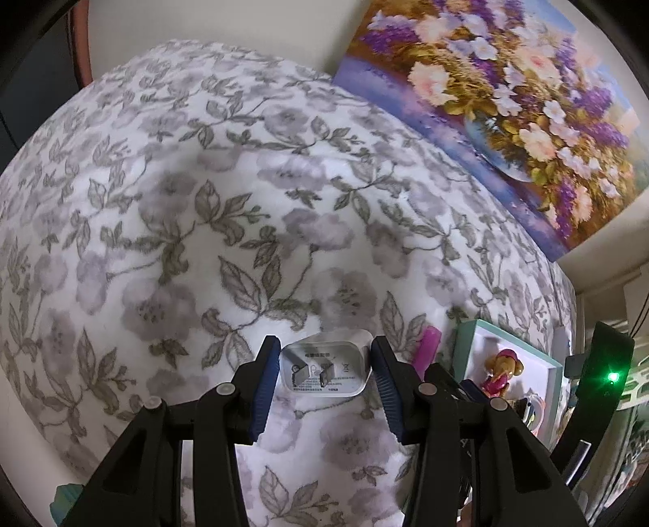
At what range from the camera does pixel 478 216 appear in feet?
1.076

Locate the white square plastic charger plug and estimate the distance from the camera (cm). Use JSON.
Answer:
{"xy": [327, 367], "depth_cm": 10.6}

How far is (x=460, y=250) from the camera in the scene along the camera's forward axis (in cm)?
29.0

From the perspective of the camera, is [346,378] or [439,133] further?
[439,133]

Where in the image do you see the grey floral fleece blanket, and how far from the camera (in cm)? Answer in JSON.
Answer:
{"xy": [203, 227], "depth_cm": 21.0}

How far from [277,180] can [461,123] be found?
32.4 centimetres

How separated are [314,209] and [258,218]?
0.192 feet

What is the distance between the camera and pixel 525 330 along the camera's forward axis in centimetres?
29.3

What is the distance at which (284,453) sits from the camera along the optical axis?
0.555ft

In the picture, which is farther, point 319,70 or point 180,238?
point 319,70

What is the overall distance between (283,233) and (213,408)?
0.186 m

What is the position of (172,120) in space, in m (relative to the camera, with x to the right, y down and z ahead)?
(-0.202, -0.213, 0.238)

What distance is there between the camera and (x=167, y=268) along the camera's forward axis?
0.621 ft

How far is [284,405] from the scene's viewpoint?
0.602 feet

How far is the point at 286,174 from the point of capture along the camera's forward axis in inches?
9.97

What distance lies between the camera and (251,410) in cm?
6.8

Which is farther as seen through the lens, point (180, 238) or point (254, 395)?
point (180, 238)

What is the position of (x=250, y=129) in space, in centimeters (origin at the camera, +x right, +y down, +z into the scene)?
(-9.2, -18.8, 26.3)

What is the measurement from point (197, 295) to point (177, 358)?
5.6 centimetres
